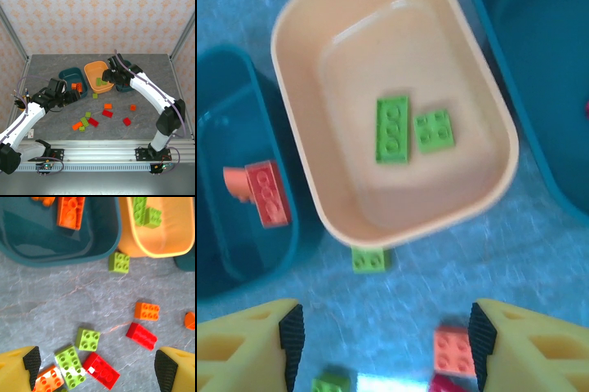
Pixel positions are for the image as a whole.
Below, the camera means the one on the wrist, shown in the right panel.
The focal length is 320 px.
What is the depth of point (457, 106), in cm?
29.4
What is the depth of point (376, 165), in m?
0.32
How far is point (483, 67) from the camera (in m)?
0.23
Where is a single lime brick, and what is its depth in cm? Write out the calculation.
Position in the image: (369, 259)
Endpoints: (352, 260), (385, 260)
Span in the image = 385 - 352 = 33 px
Physical span ≈ 3.1 cm
Distance from the camera = focal length × physical span / span in the image = 320 × 3.1 / 33 = 30.1 cm
